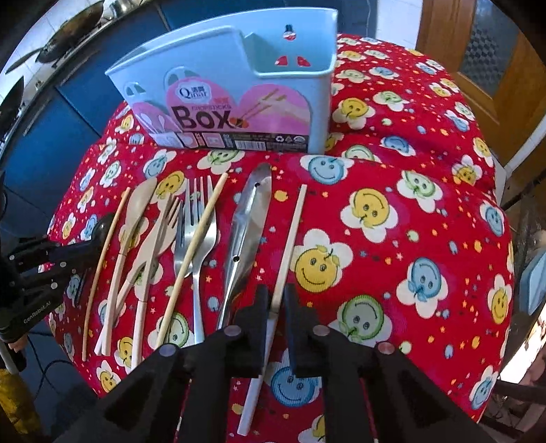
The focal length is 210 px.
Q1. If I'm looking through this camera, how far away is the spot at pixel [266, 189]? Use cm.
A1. 15.0 centimeters

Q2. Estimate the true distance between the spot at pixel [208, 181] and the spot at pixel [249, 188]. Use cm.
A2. 3.6 centimeters

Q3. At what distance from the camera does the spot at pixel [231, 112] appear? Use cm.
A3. 13.8 centimeters

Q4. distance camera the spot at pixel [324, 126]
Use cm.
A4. 14.4 centimeters

